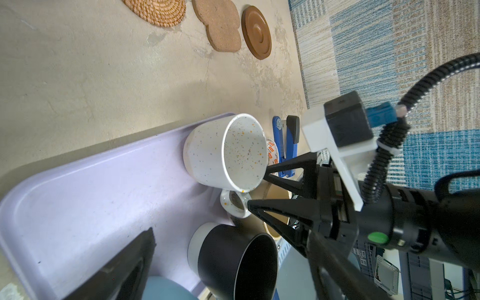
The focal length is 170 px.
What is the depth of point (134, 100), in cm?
20.8
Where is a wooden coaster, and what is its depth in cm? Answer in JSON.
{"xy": [255, 29], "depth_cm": 39.9}
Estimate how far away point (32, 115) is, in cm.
14.9
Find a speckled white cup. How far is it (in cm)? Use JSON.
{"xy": [217, 163], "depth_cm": 18.7}
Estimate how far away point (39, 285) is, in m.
0.143
